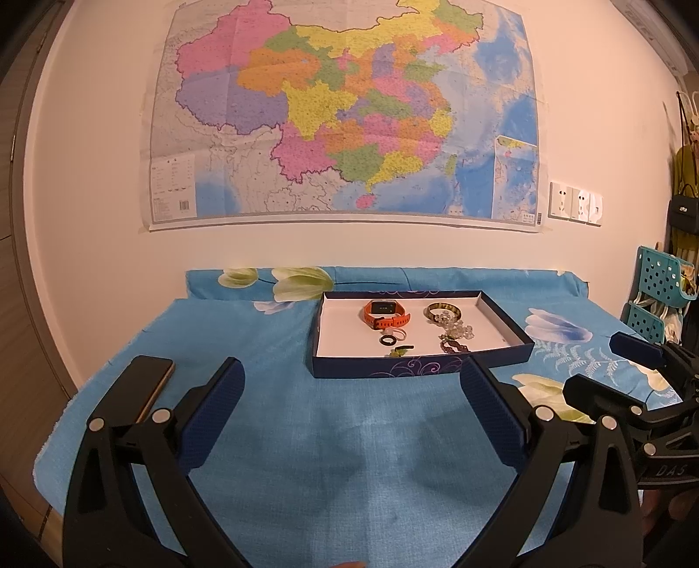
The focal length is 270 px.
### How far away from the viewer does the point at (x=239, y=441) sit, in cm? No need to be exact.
20 centimetres

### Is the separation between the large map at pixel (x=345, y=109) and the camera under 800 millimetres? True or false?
true

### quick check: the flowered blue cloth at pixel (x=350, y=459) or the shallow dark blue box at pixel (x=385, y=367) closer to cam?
the flowered blue cloth

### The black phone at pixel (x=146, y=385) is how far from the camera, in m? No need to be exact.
0.24 metres

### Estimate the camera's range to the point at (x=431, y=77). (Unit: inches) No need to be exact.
16 inches

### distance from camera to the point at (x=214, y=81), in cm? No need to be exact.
39 centimetres

